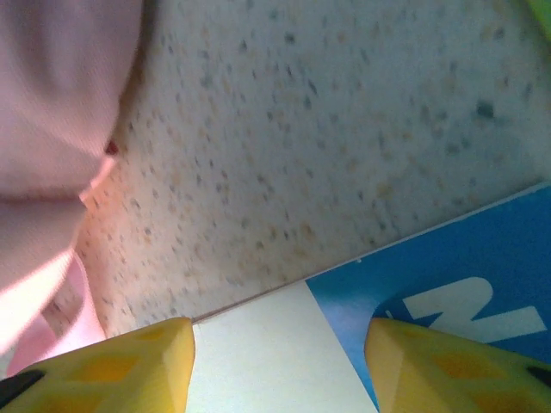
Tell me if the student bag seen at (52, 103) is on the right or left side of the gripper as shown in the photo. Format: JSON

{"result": "left"}

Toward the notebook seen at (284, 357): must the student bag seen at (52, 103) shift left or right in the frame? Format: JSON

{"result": "right"}

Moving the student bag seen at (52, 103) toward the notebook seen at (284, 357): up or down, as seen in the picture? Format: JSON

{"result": "down"}

